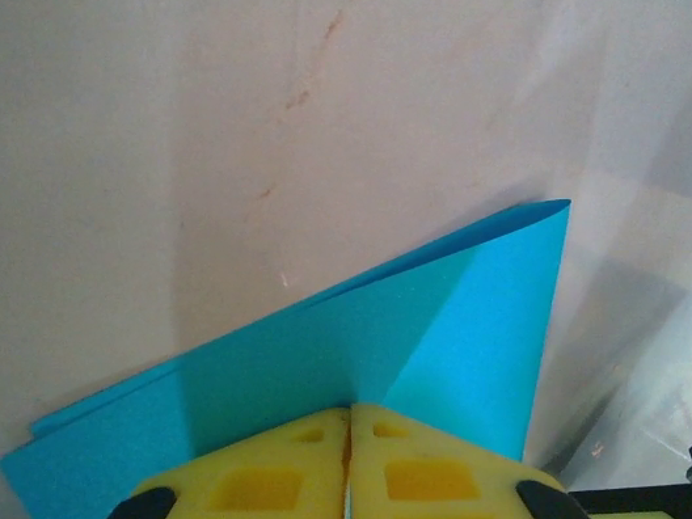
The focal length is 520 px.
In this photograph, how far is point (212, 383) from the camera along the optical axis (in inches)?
2.87

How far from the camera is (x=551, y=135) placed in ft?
0.325

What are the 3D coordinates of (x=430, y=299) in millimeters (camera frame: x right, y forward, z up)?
(15, 94, -7)

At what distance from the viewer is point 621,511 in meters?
0.144

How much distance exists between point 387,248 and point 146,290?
0.038 metres

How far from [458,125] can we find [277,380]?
0.162 feet

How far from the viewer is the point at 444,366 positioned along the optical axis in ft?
0.344

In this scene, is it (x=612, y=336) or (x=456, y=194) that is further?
(x=612, y=336)

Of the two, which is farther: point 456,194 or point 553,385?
point 553,385

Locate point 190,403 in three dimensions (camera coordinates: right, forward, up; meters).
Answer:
(-0.022, 0.072, -0.020)

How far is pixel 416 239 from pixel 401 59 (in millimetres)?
30

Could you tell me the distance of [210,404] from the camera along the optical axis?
0.074 meters

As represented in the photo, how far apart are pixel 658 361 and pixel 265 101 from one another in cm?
19.9

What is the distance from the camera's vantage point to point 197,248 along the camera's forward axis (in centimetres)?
6.3

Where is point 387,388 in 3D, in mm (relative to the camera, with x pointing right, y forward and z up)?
(8, 97, -24)

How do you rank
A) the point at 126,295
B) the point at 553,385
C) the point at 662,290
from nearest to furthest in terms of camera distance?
1. the point at 126,295
2. the point at 553,385
3. the point at 662,290

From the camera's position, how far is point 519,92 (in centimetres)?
8.8

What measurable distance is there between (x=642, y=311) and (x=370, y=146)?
13.8 cm

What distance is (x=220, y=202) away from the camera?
0.062 meters

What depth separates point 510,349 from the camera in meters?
0.118

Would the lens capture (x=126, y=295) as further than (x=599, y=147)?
No

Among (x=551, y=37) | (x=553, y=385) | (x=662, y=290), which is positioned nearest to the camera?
(x=551, y=37)
